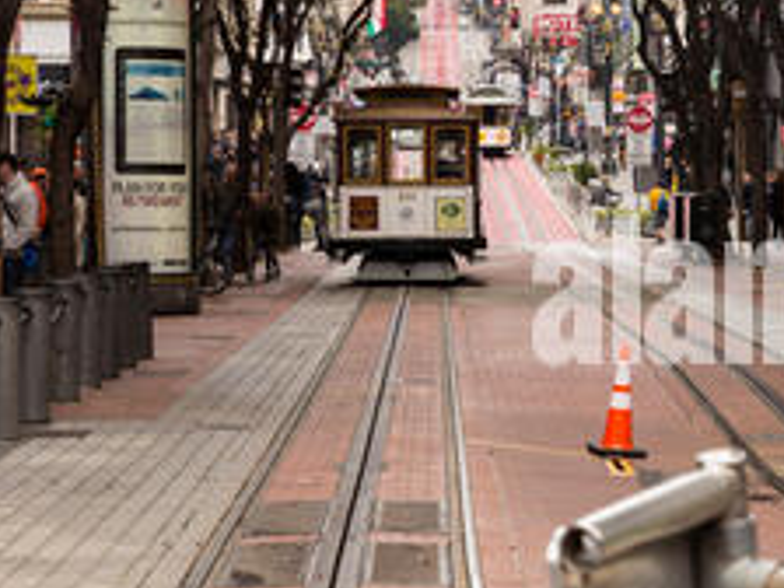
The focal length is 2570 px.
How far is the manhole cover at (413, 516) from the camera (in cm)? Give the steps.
Opposite edges: (376, 515), (442, 517)
Real size: about 36.8 cm
Size in the image = sqrt((442 - 376)^2 + (517 - 515)^2) = 66 px
Distance from the camera = focal length * real size / size in the image = 2570 * 36.8 / 66 = 1433.0 cm
